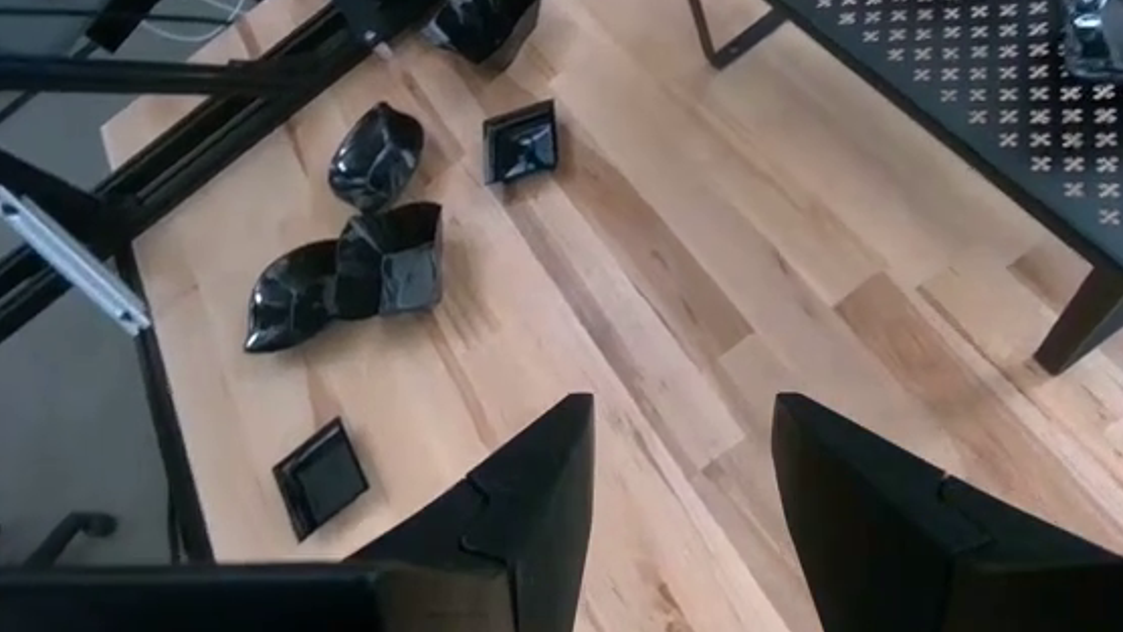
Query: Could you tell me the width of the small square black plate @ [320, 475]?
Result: 5.8 cm
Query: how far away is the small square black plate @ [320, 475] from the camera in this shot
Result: 45.8 cm
